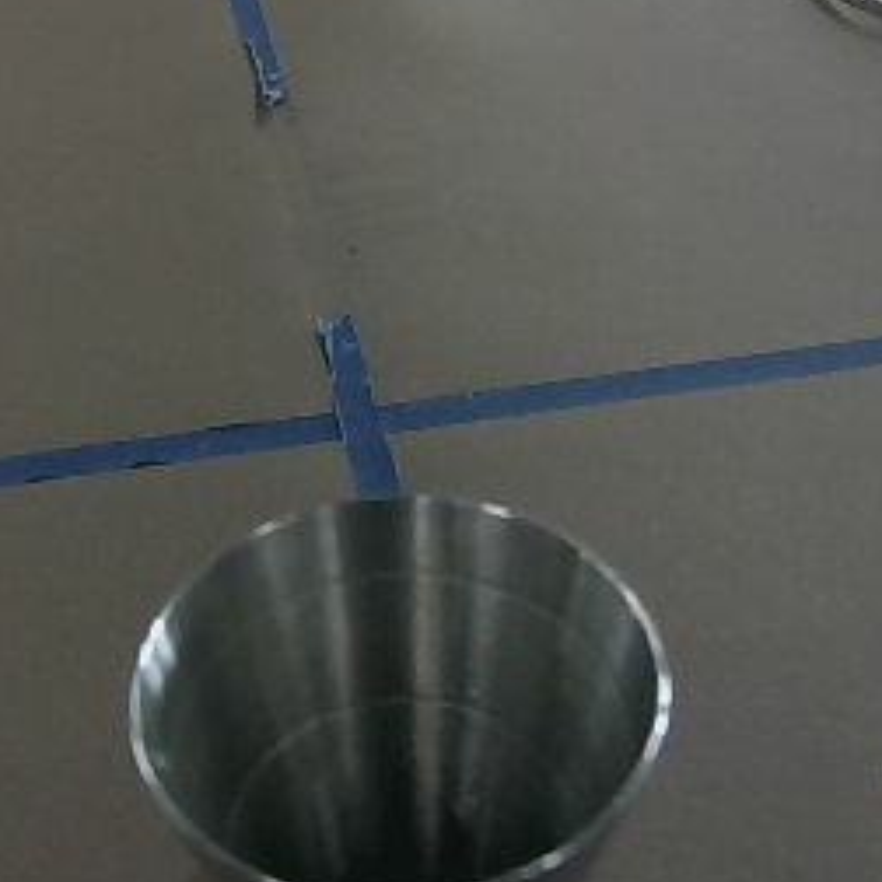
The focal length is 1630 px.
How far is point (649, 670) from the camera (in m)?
0.148
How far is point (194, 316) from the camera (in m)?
0.396
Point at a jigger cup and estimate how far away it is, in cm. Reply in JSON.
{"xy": [404, 701], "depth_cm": 17.0}
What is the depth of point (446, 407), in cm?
36.6
